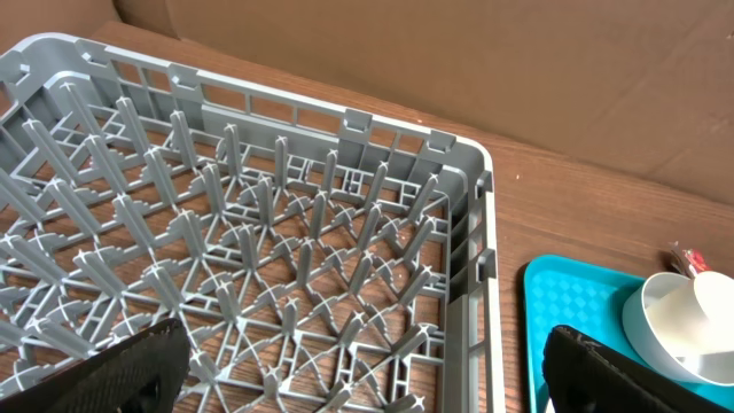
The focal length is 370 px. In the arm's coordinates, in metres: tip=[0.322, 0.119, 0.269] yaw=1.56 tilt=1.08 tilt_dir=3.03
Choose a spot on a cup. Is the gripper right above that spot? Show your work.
Cup: pixel (689, 316)
Where the gripper would land: below the image
Gap right in the image ≈ 0.371 m
Gap up in the image ≈ 0.100 m
Image right, in the arm's axes = (cos(yaw), sin(yaw)) = (cos(1.56), sin(1.56)) = (0.011, 1.000)
Image up, in the arm's axes = (-sin(yaw), cos(yaw)) = (-1.000, 0.011)
Move = gap right × image right + gap up × image up = 0.371 × (0.011, 1.000) + 0.100 × (-1.000, 0.011) = (-0.096, 0.372) m
New position = tip + move = (0.322, 0.119) + (-0.096, 0.372) = (0.226, 0.491) m
Distance to move = √((-0.096)² + 0.372²) = 0.384 m
Lined up (within 0.02 m)? 0.384 ≥ 0.02, so no
